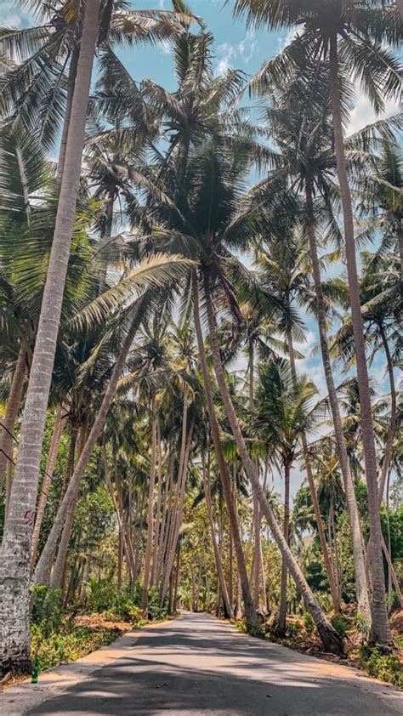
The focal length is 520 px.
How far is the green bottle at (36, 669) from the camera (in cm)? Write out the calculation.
Opposite edges: (37, 657), (33, 683)
Physical size ≈ 29.0 cm
Apparent size = √((37 - 33)² + (683 - 657)²) = 26 px
Distance = focal length × physical size / apparent size = 520 × 29.0 / 26 = 580.0 cm
